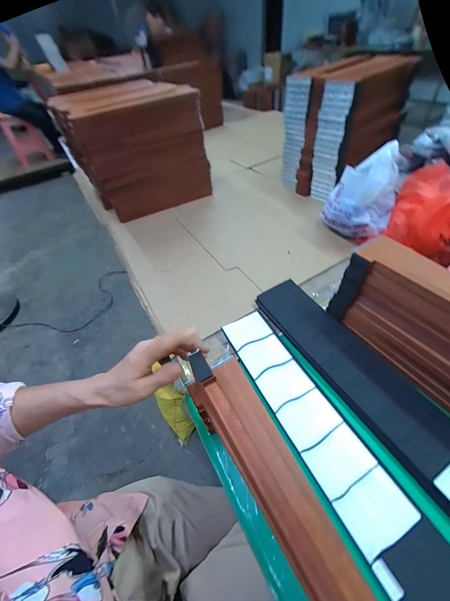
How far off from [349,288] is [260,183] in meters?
0.678

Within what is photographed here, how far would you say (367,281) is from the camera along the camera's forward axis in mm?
422

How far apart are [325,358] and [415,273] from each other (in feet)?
0.652

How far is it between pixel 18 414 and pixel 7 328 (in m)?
1.650

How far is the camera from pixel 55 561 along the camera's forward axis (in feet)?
0.560

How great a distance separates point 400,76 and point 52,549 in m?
1.163

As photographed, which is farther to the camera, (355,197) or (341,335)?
(355,197)

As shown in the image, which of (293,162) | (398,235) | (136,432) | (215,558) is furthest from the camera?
(136,432)

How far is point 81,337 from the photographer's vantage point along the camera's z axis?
1.423m

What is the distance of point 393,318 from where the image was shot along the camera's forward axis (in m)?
0.420

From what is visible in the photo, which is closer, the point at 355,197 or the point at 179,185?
the point at 355,197

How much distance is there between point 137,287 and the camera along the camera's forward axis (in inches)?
25.35

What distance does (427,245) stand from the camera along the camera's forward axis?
0.546 m

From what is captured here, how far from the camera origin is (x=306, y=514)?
0.235 m

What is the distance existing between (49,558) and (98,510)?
279 millimetres

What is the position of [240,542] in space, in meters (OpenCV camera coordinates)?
(0.026, 0.403, 0.406)

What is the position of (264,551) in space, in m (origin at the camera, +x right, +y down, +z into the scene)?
(0.051, 0.321, 0.312)

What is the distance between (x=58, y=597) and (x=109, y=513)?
0.266m

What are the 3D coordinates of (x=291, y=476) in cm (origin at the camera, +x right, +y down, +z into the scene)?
(6.9, 18.5, 25.6)

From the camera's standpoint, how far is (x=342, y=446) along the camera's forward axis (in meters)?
0.367

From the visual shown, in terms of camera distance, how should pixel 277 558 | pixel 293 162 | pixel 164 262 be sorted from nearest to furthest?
pixel 277 558 < pixel 164 262 < pixel 293 162

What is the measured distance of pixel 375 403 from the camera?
0.384 meters
